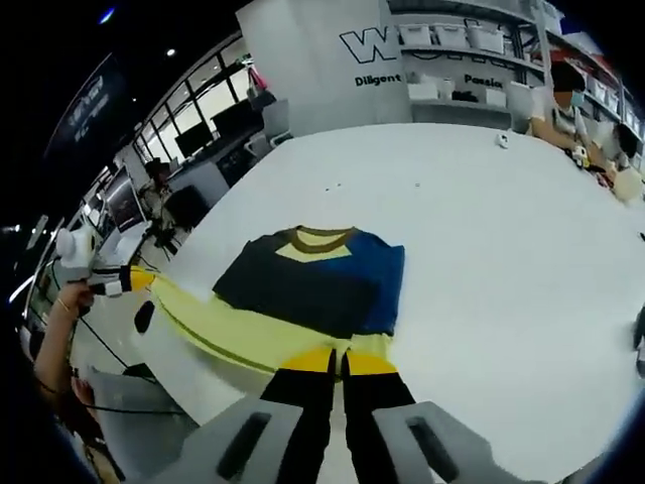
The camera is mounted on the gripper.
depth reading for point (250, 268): 39.8 centimeters
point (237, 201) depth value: 66.7 centimeters
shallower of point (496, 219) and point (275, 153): point (496, 219)
